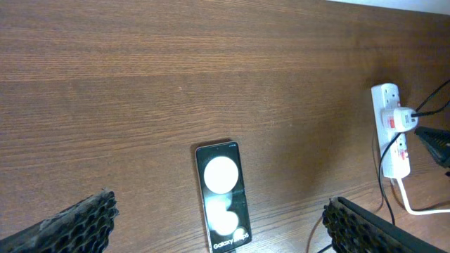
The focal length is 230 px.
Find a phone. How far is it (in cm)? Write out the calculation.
Location: (219, 169)
Opposite edges: (202, 200), (245, 194)
Span in pixels = √((245 − 202)² + (200 − 194)²) = 43 px
Physical span ≈ 6.9 cm
Distance = focal length × physical span ÷ span in pixels = 230 × 6.9 ÷ 43 = 36.9 cm
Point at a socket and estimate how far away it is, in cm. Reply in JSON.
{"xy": [384, 91], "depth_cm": 49.2}
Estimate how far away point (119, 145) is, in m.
0.308
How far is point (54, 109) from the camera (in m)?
0.282
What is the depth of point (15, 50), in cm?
27.2
